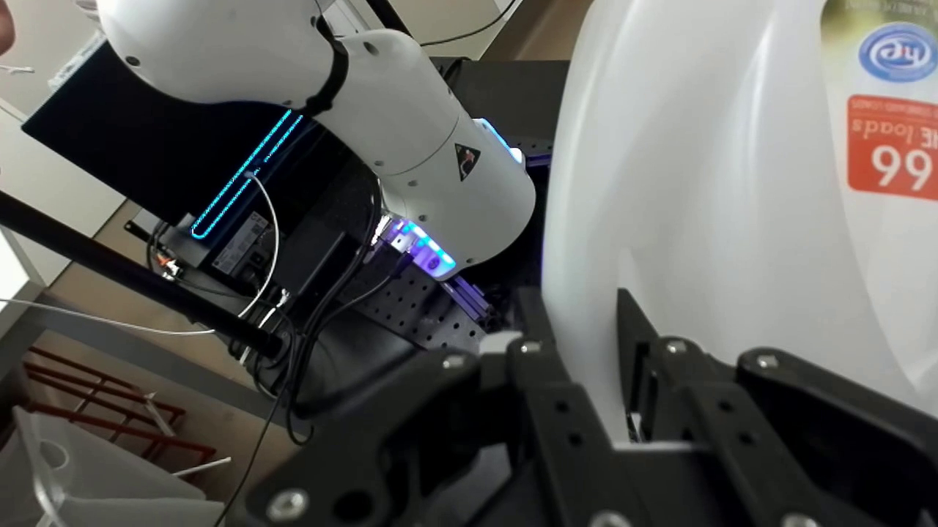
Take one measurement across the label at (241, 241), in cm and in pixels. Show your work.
Physical size: about 9.9 cm
Edges: (220, 270), (261, 216)
Size in pixels = sqrt((261 - 220)^2 + (270 - 216)^2) = 68 px
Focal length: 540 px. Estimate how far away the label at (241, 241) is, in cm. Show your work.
Distance from the camera = focal length * physical size / size in pixels = 540 * 9.9 / 68 = 78.6 cm
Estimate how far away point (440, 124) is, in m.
0.491
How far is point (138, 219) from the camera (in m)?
0.940
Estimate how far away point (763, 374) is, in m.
0.116
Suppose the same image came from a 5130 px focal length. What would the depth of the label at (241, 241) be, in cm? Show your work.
Distance from the camera = focal length * physical size / size in pixels = 5130 * 9.9 / 68 = 746.9 cm
